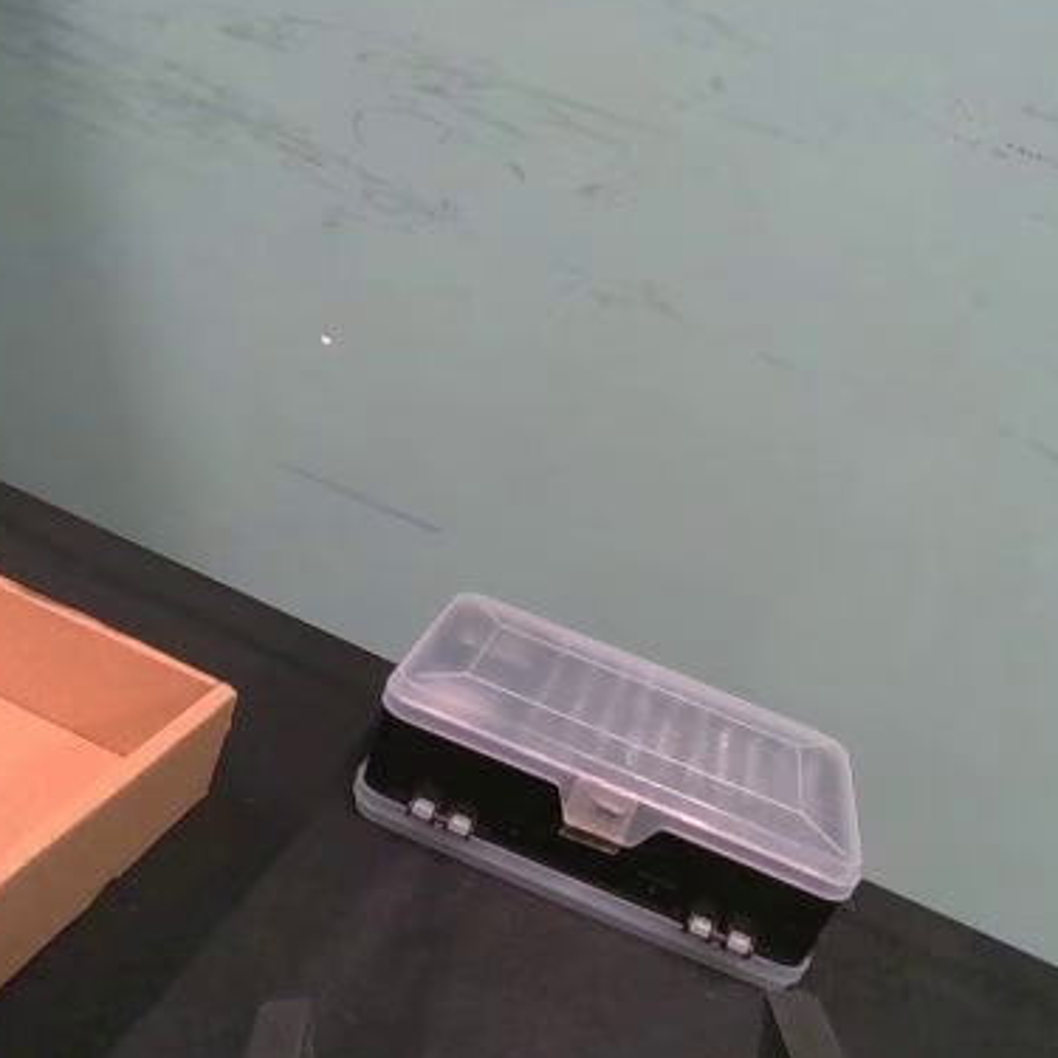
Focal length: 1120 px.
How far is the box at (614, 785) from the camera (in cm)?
33.1
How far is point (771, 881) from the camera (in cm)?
33.0
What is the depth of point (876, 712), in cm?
66.5
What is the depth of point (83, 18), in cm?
68.4
